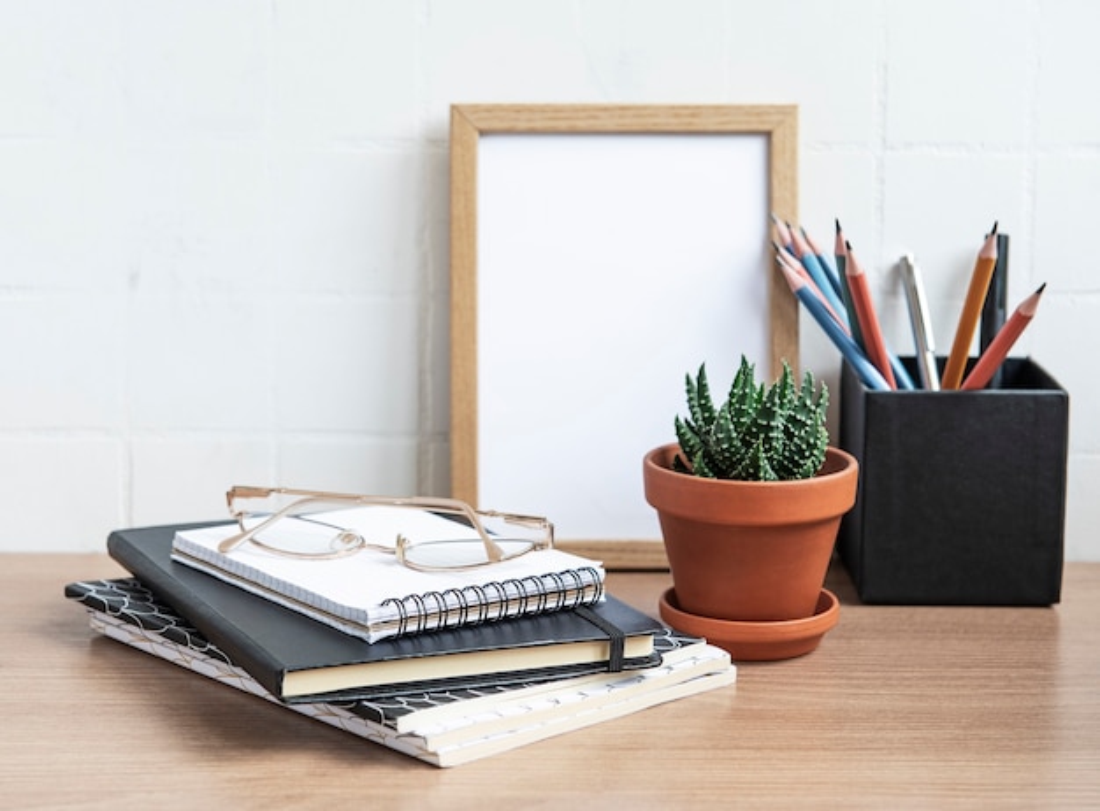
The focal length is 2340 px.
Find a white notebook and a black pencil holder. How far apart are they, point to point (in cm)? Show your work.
White notebook: pixel (390, 583), depth ≈ 93.5 cm
Black pencil holder: pixel (958, 490), depth ≈ 106.4 cm
Difference in the image plane ≈ 25.1 cm
Depth difference = 106.4 - 93.5 = 12.9 cm
Distance = √(difference in the image plane² + depth difference²) = √(25.1² + 12.9²) = 28.2 cm
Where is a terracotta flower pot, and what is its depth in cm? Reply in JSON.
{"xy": [749, 538], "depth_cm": 98.4}
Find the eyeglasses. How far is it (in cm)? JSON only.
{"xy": [412, 543], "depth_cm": 98.9}
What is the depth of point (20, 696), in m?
0.949
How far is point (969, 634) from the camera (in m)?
1.035
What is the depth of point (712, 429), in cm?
100.4
